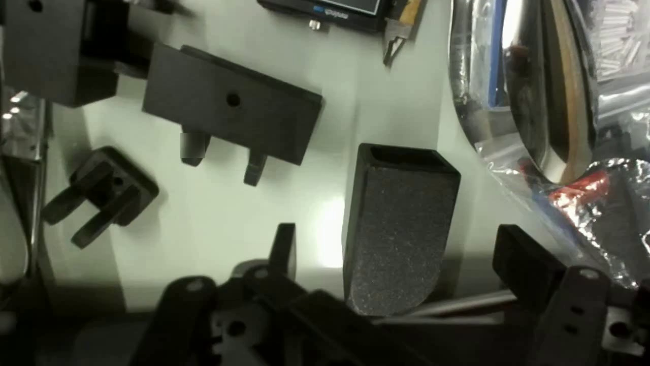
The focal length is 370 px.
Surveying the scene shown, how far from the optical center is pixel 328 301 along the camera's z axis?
9.4 centimetres

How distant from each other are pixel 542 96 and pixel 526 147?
0.99 inches

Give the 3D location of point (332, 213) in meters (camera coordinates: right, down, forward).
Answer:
(0.004, 0.017, 0.223)

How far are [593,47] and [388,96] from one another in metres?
0.09

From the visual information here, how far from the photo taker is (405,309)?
194 millimetres

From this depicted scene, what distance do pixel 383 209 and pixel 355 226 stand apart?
0.02 m

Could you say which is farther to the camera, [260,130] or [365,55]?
[365,55]

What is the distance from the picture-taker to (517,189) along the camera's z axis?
196 millimetres

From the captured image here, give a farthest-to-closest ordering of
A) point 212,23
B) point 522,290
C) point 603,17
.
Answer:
point 212,23
point 603,17
point 522,290

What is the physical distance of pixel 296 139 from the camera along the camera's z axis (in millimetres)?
171

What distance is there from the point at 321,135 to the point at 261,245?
78mm

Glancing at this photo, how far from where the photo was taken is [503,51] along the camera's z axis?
159mm

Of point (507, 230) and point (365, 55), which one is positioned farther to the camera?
point (365, 55)

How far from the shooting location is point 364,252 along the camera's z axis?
0.593 ft

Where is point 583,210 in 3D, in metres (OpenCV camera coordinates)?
(0.134, 0.013, 0.194)

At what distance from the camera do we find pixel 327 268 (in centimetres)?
23.6

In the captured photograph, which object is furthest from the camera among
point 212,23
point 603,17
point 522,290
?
point 212,23

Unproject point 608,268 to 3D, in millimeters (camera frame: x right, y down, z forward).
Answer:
(153, 45, 202)

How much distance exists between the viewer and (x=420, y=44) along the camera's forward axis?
0.619 feet

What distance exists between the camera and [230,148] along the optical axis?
0.682ft

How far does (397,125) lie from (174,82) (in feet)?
0.37

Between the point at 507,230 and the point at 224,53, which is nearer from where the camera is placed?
the point at 507,230
